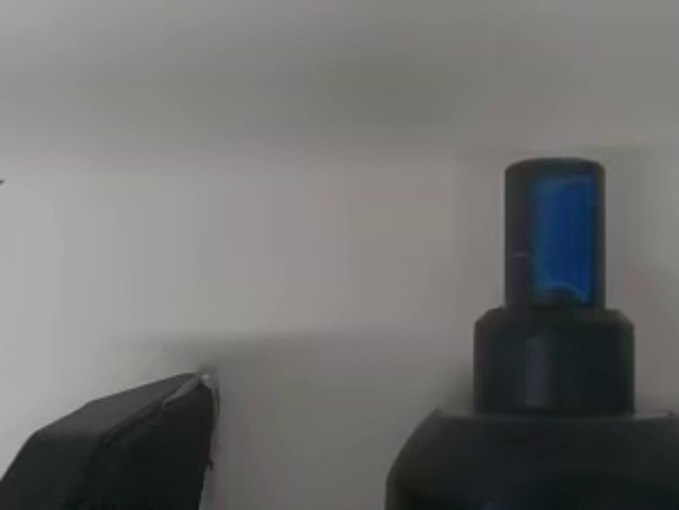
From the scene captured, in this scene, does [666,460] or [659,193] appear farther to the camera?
[659,193]

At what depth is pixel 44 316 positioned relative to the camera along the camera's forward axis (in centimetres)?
10.7

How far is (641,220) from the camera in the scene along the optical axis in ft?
0.335

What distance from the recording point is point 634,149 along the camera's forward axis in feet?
0.339

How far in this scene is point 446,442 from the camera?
3.28 inches

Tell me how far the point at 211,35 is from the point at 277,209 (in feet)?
0.071

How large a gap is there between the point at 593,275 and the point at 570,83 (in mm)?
26

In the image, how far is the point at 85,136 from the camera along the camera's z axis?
4.25 inches

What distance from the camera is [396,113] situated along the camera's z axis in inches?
4.14

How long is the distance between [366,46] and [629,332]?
4.5cm

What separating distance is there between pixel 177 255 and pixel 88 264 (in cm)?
1.0

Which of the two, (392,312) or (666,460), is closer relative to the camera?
(666,460)

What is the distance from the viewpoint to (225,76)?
10.7cm

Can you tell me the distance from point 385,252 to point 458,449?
0.093 feet

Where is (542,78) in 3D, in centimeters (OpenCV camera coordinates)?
(2.4, -2.0, 10.5)

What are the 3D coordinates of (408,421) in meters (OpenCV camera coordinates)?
(0.008, 0.019, 0.103)

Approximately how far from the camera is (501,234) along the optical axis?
0.343 feet

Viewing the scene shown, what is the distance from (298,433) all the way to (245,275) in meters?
0.019

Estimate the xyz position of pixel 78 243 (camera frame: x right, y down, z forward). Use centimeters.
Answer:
(-2.9, -0.1, 10.7)

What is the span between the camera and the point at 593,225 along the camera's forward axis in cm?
9.1

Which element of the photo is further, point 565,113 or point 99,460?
point 565,113
